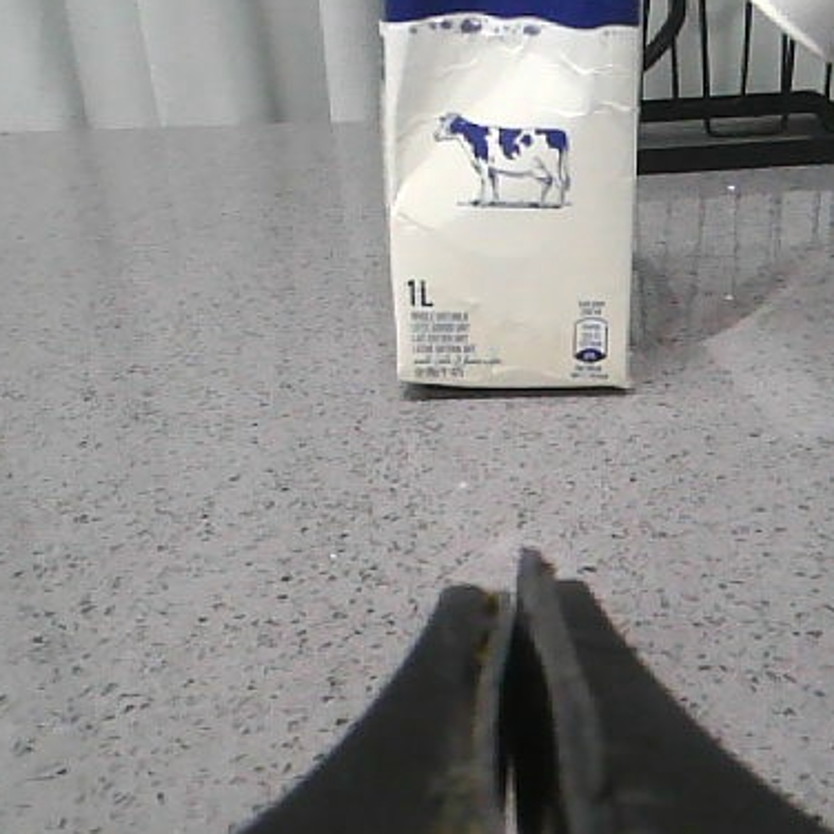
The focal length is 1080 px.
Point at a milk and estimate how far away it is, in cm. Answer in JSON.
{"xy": [513, 14], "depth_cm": 29.6}
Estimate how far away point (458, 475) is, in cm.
30.3
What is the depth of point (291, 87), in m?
0.750
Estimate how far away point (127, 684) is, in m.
0.230
